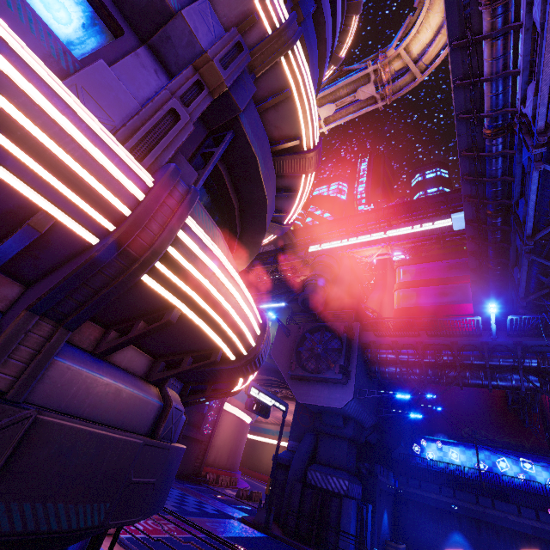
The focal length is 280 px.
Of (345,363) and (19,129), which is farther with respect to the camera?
(345,363)

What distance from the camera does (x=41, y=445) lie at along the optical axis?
1.80m

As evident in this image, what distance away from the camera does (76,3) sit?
3.01 meters

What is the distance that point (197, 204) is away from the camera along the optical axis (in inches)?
126

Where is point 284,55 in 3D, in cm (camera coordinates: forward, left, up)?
(473, -17, 378)

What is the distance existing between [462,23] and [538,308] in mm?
15148

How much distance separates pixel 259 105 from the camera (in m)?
5.07

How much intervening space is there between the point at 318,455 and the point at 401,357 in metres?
9.06

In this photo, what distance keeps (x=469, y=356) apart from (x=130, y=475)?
2015 cm

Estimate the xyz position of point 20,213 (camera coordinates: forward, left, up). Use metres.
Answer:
(1.73, 1.60, 0.39)

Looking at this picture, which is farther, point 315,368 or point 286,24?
point 315,368

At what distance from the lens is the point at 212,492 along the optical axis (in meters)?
25.5

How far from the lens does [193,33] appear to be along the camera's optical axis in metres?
3.29

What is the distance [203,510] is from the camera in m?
17.6

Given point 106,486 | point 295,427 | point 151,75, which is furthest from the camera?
point 295,427

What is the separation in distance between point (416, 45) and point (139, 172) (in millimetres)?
20531

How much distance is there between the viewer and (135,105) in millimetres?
2512

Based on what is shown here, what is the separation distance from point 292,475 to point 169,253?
22.9 meters

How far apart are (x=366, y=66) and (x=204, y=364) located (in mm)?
21274

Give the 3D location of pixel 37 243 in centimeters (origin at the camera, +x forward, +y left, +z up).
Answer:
(190, 164, 22)

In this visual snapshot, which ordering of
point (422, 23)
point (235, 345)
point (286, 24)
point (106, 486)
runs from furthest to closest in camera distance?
point (422, 23) > point (286, 24) > point (235, 345) > point (106, 486)

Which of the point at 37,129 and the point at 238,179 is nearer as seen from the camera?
the point at 37,129

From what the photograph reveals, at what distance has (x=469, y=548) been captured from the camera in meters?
20.2
